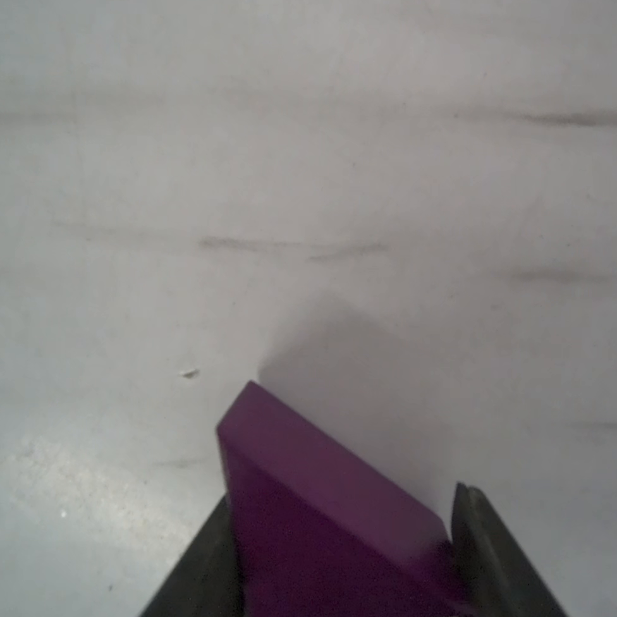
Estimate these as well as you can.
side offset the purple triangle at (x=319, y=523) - left 8 mm
